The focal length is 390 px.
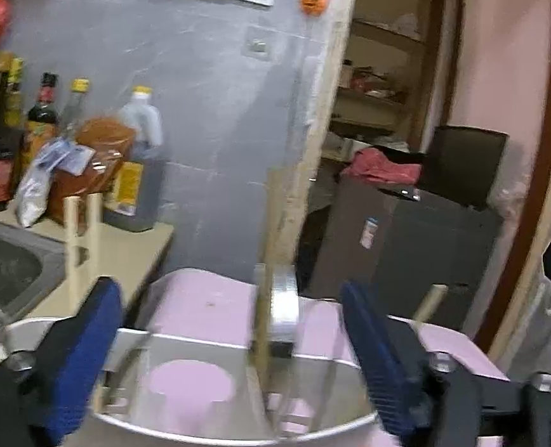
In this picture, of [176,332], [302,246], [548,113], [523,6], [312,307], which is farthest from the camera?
[302,246]

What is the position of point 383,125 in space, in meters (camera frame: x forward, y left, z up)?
(2.066, -0.611, 0.528)

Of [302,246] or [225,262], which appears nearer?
[225,262]

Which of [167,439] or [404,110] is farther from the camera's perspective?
[404,110]

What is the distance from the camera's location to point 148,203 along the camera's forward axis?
0.675 metres

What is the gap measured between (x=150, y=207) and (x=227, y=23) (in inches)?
15.05

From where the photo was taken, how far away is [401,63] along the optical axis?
2038 millimetres

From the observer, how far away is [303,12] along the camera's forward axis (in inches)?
26.89

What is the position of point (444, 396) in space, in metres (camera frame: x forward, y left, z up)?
(0.070, -0.036, -0.036)

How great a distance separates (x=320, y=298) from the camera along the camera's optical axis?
5.224 feet

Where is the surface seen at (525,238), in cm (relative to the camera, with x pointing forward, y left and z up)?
(95.5, -72.3, -6.0)

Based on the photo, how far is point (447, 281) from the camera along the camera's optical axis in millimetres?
1296

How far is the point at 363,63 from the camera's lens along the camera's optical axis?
2.014 metres

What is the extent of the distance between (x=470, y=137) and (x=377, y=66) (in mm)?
844

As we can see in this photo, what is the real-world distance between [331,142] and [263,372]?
1892 millimetres

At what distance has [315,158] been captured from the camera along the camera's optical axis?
2.530 ft

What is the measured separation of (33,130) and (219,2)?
0.441 metres

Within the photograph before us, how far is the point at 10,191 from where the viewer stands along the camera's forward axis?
55.5 centimetres

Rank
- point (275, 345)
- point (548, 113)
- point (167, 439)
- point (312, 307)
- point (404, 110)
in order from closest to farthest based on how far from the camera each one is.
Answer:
point (167, 439) < point (275, 345) < point (312, 307) < point (548, 113) < point (404, 110)

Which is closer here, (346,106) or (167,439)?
(167,439)

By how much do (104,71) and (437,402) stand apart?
780 millimetres

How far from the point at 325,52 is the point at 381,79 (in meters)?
1.462

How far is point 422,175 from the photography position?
67.14 inches
